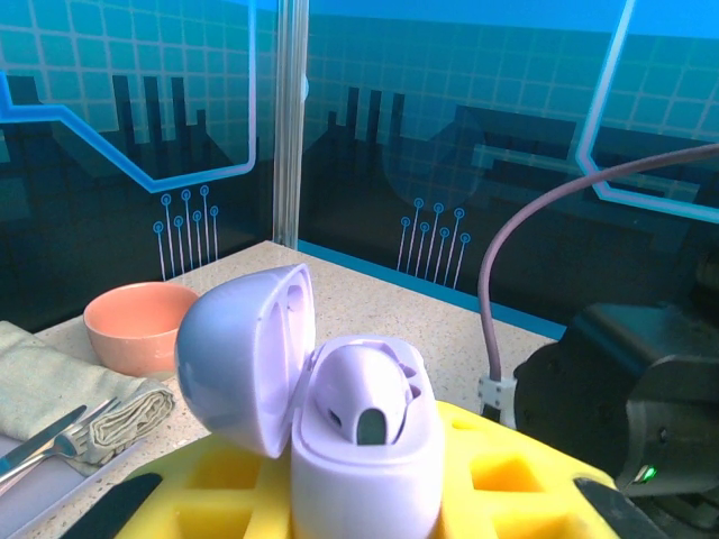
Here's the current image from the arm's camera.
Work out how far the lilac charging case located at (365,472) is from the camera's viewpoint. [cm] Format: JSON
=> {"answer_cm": 4.8}
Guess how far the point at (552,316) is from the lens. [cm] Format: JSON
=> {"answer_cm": 69.7}
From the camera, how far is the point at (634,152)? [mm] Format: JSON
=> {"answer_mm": 574}
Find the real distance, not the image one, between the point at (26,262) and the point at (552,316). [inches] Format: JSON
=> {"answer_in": 28.7}
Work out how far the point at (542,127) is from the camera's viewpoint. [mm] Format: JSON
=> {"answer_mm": 620}
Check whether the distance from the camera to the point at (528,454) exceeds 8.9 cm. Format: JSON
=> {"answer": false}
